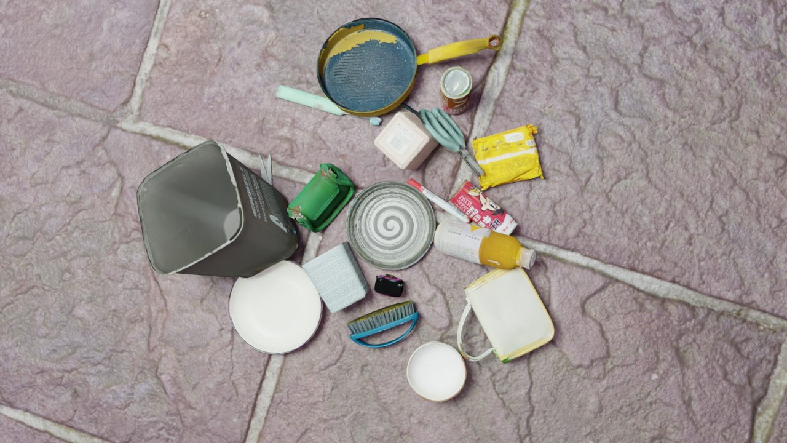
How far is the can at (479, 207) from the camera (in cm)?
109.2
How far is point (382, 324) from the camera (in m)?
1.079
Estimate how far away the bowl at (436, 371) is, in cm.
109.5
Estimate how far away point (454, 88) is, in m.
1.023
